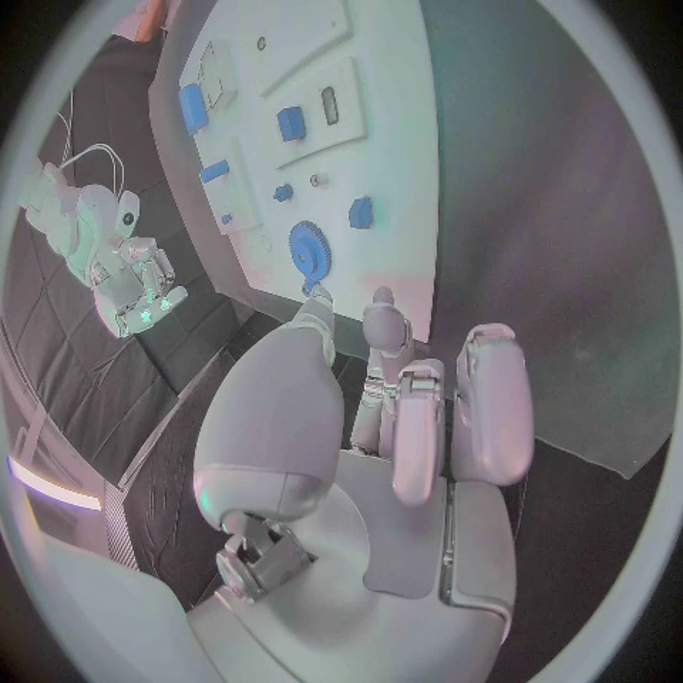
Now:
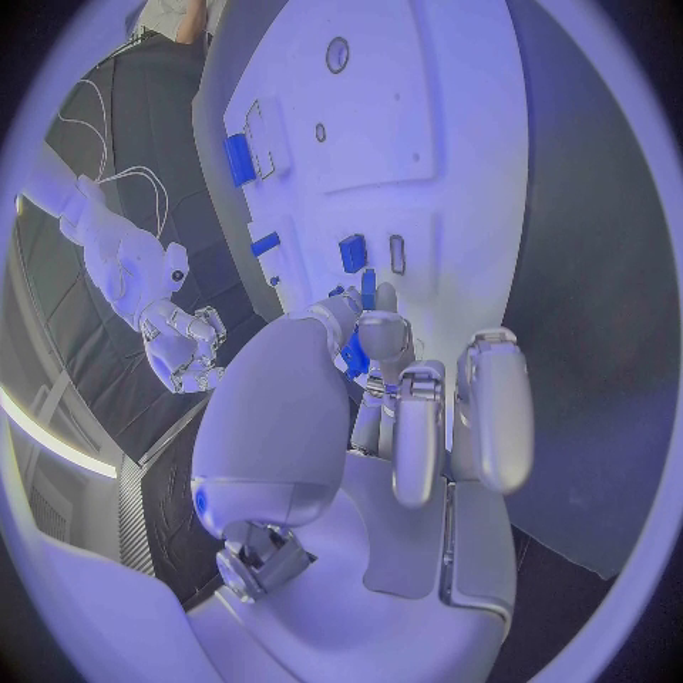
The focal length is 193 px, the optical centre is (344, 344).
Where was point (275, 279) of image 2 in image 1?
[226, 217]
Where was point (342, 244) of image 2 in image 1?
[277, 115]
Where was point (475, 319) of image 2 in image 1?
[409, 136]
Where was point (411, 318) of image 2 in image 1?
[352, 175]
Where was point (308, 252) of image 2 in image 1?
[254, 168]
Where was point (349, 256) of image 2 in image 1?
[284, 124]
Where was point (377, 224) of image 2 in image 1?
[308, 92]
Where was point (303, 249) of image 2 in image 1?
[251, 168]
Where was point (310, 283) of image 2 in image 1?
[260, 206]
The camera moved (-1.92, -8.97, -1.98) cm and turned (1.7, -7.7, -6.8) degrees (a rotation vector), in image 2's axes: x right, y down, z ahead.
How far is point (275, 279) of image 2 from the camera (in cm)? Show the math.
In image 1: (226, 217)
Lens distortion: too large to triangulate
Depth by eye ~ 30.3 cm
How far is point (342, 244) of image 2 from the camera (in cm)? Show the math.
In image 1: (277, 115)
Lens distortion: too large to triangulate
Depth by eye ~ 13.9 cm
